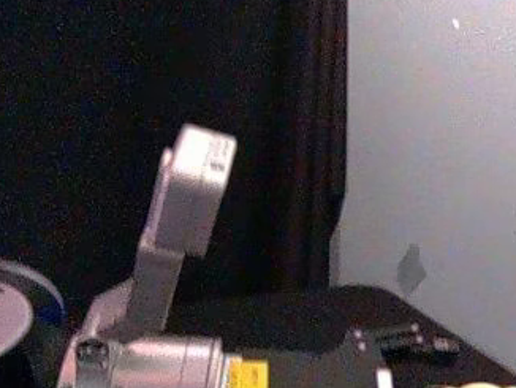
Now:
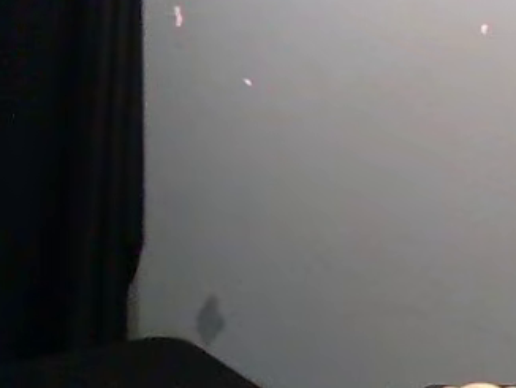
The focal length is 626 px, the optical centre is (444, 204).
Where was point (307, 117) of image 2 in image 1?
out of view
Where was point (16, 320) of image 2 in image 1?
[236, 263]
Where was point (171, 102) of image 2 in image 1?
[375, 53]
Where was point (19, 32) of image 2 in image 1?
out of view
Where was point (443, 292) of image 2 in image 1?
out of view
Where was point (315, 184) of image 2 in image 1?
out of view
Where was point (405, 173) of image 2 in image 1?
out of view
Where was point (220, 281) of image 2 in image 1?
[422, 231]
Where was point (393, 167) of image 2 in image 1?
out of view
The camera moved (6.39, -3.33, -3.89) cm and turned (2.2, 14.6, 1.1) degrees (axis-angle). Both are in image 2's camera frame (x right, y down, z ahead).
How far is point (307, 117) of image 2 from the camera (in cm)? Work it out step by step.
In image 1: out of view, so can't triangulate
Depth by eye ≈ 70.5 cm
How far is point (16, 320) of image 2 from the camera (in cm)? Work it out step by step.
In image 1: (236, 263)
Lens distortion: too large to triangulate
Depth by eye ≈ 90.8 cm
